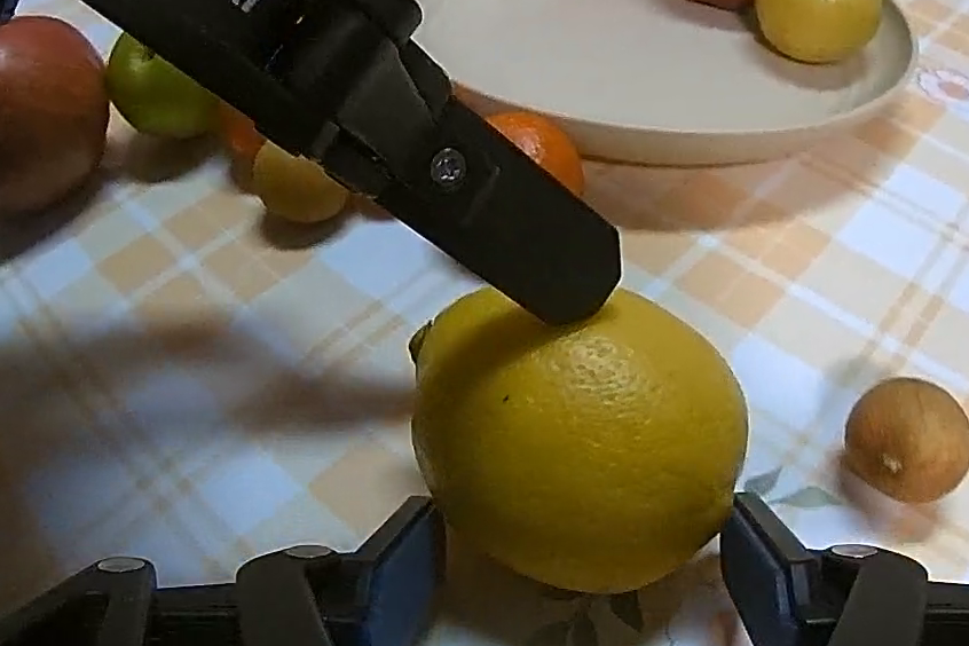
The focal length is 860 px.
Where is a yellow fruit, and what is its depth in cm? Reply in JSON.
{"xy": [581, 454], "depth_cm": 11.8}
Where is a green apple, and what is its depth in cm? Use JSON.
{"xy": [162, 102], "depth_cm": 23.5}
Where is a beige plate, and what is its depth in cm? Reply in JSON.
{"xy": [652, 77], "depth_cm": 29.3}
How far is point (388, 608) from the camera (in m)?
0.101
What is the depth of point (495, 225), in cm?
11.8
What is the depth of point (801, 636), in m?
0.095
